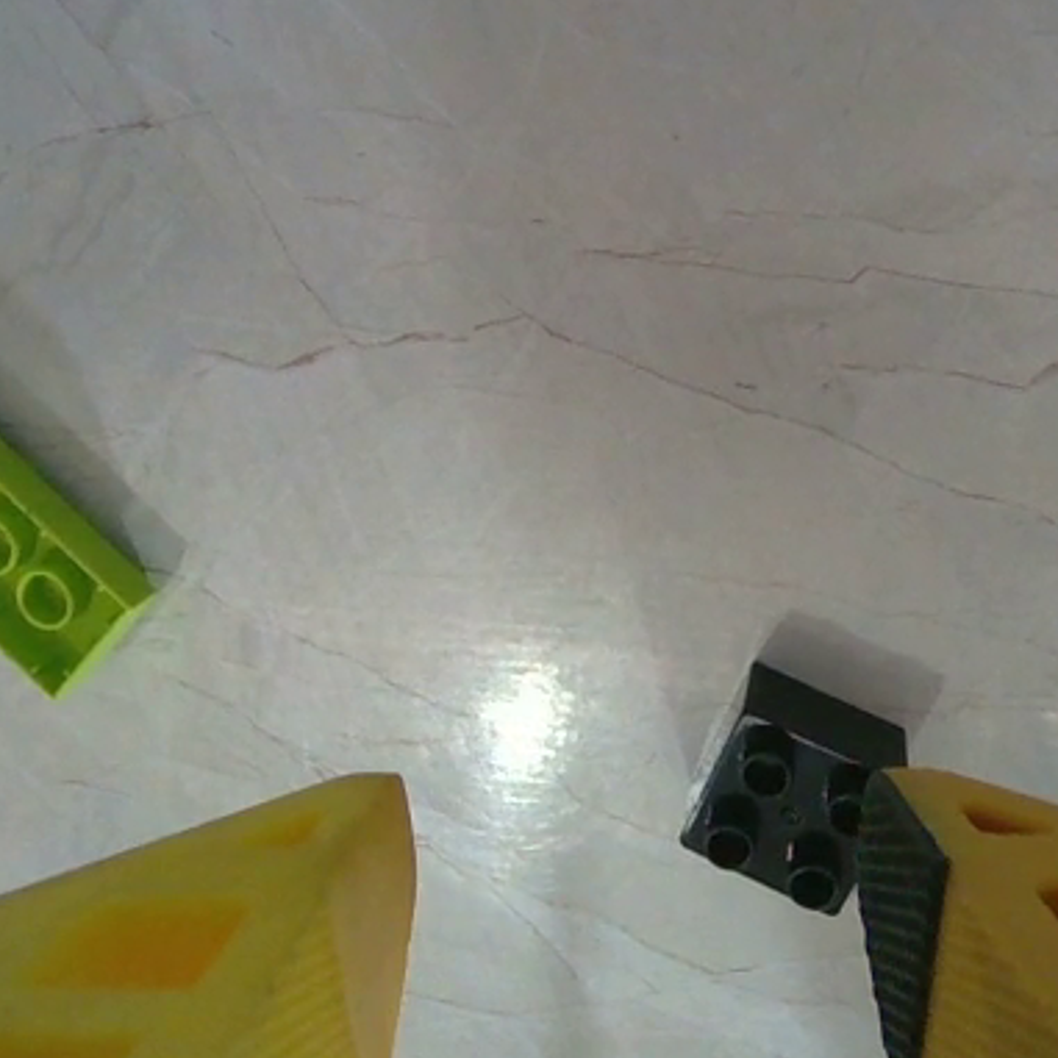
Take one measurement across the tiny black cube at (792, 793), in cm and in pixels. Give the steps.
Real size: about 3.5 cm
Endpoints: (753, 878), (837, 699)
Apparent size = sqrt((837 - 753)^2 + (878 - 699)^2) = 198 px
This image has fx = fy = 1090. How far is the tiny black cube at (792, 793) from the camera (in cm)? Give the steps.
Depth = focal length * real size / apparent size = 1090 * 3.5 / 198 = 19.3 cm
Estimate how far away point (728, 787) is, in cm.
19.5
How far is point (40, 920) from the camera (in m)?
0.066
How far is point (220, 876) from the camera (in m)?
0.071
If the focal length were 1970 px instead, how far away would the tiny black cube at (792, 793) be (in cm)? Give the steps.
Depth = focal length * real size / apparent size = 1970 * 3.5 / 198 = 34.8 cm
